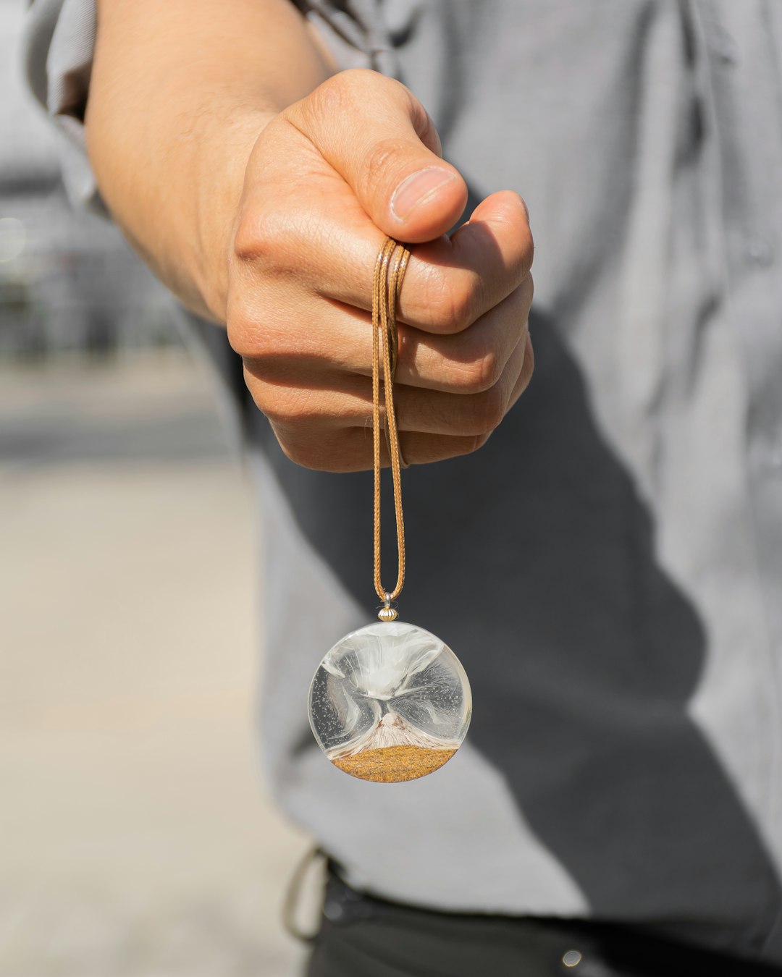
| depth to the tan cord necklace seen at (390, 659) | 36.4 centimeters |
